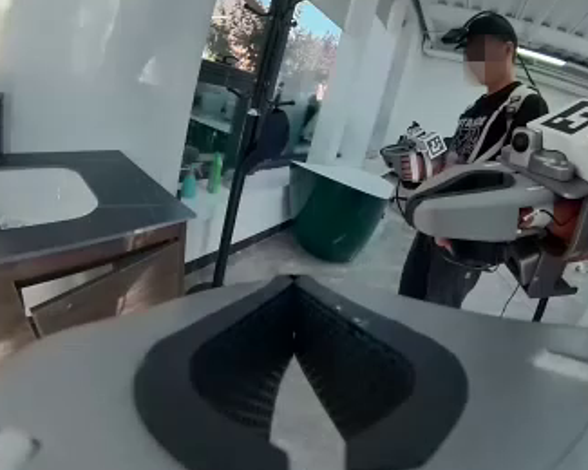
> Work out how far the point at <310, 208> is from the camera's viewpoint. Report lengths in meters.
The point at <310, 208> lies at roughly 1.731 m from the camera.
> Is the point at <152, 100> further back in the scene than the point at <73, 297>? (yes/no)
Yes
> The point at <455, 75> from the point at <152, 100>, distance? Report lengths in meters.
Between the point at <455, 75> and the point at <152, 100>, the distance is 4.034 m.
